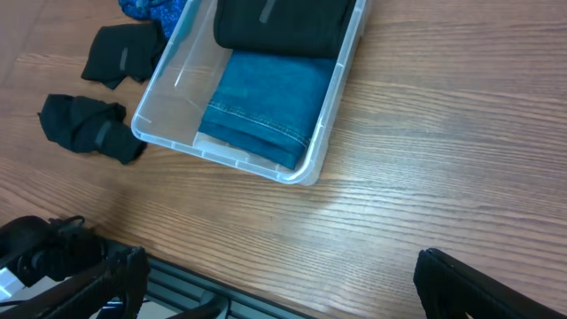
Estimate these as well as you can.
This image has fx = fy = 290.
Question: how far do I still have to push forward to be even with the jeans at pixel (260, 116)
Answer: 14.0 inches ahead.

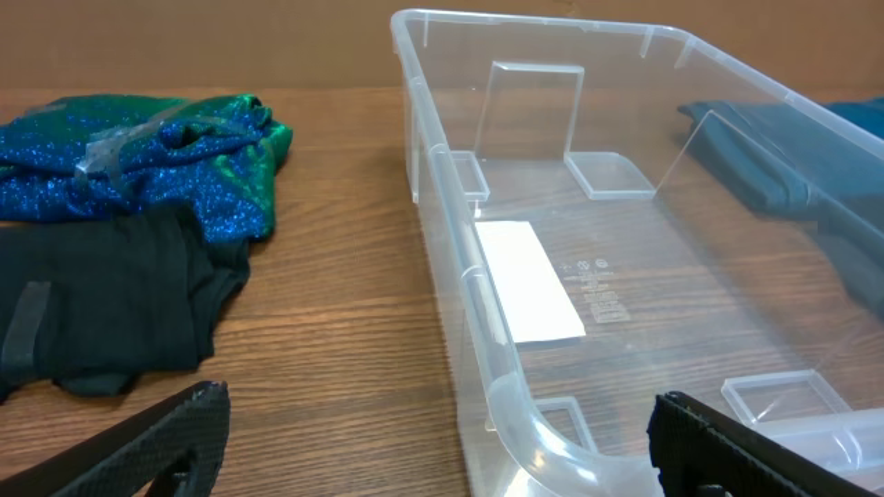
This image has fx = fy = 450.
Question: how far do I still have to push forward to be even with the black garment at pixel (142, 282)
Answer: 6.0 inches ahead.

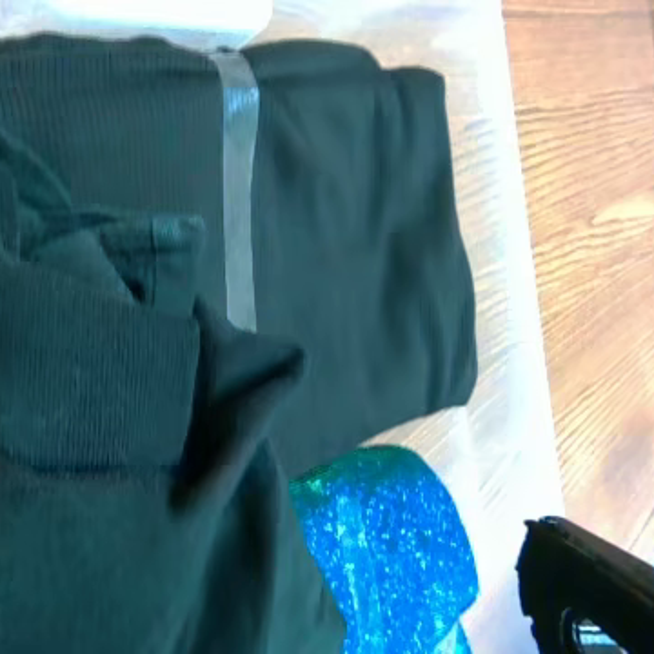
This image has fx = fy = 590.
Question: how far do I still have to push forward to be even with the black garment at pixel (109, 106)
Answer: 3.6 inches ahead.

